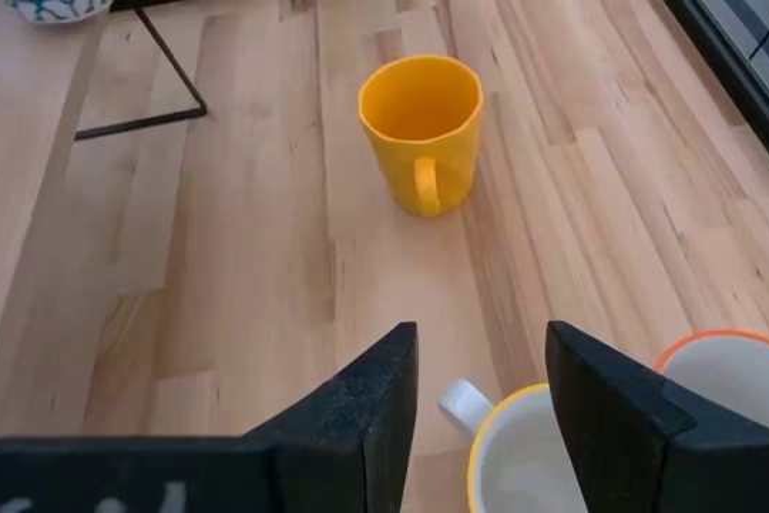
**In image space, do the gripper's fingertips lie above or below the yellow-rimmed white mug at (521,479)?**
Above

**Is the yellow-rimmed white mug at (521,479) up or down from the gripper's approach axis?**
Down

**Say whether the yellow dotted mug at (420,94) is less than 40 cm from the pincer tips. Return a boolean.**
True

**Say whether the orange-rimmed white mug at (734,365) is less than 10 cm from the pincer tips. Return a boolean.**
False

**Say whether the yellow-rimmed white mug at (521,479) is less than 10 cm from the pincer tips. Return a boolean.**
False

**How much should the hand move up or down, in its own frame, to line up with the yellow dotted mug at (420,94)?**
Up: 4.9 cm

